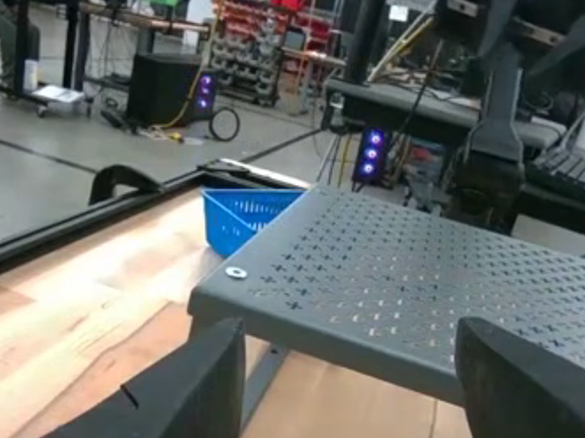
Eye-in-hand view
**Question:** Of the point at (191,175) and the point at (131,83), is the latter farther from the camera?
**Answer:** yes

**Question:** In three-dimensional space, how far apart are the point at (451,295) and the point at (50,119)?
**Answer:** about 4375 millimeters

**Question:** The point at (541,48) is how far from the camera?
**Answer:** about 461 millimeters

**Question:** Quick one: depth of the point at (50,119)?
**Answer:** about 4177 millimeters

**Question:** Let me know the depth of the point at (451,295).
**Answer:** about 272 millimeters

**Question:** Quick one: depth of the point at (366,260)?
**Answer:** about 293 millimeters

